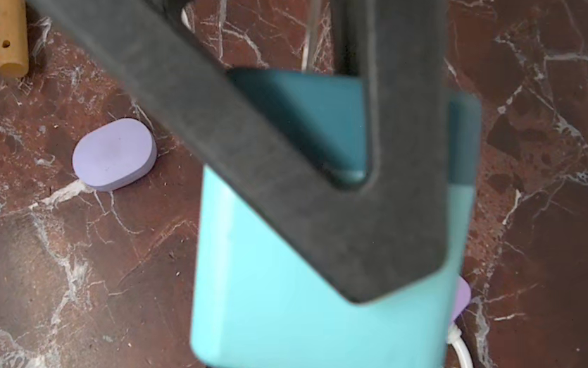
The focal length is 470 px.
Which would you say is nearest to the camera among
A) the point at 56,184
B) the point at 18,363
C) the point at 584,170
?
the point at 18,363

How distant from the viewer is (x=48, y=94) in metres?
0.359

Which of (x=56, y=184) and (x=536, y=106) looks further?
(x=536, y=106)

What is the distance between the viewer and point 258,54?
0.378m

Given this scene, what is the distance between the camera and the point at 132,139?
329 mm

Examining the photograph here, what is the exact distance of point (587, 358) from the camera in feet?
1.121

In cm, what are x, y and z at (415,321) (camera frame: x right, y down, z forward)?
(1.8, 1.9, 7.5)

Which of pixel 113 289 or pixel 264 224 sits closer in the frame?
pixel 264 224

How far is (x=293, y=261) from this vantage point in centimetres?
7.2

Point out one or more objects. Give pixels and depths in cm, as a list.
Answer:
- teal adapter (312, 328): 7.4 cm

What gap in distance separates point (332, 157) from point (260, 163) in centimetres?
1.2

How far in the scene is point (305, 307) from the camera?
7.3 cm

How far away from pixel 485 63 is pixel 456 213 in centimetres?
34.9

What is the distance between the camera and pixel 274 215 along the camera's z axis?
0.205ft

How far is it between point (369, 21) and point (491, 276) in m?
0.327

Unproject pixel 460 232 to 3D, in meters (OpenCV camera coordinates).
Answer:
(0.024, 0.007, 0.074)

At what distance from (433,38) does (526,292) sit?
333 mm

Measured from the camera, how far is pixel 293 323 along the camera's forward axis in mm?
74
